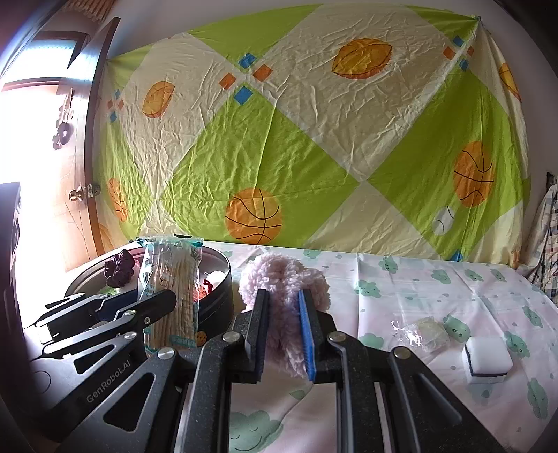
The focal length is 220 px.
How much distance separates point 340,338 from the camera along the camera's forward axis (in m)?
0.075

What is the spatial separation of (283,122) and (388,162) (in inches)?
9.30

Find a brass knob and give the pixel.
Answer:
[77, 193]

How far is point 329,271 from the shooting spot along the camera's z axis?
40.4 centimetres

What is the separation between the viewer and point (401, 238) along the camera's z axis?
442 millimetres

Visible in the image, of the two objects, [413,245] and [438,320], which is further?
[413,245]

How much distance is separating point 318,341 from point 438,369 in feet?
0.658

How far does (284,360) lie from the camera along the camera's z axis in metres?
0.100

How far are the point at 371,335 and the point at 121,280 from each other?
1.116 ft

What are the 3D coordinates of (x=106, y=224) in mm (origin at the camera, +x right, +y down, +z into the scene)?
(-786, -68, 724)

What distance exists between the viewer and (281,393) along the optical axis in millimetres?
160

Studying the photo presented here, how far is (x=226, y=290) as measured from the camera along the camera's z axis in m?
0.246

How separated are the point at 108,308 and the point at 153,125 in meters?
0.593

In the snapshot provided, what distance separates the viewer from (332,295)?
32.2 cm

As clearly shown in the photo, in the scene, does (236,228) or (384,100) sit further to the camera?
(236,228)

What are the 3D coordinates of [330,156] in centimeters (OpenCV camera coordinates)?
(10.0, -17.2, 40.8)

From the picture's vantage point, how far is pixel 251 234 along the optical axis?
52.5 cm

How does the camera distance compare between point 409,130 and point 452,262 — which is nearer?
point 409,130
